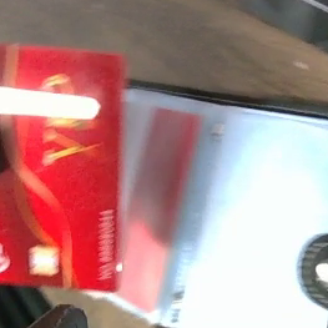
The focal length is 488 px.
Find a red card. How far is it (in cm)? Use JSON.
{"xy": [39, 171], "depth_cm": 15.8}
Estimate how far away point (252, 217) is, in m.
0.180
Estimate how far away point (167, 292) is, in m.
0.202
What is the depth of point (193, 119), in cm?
20.3
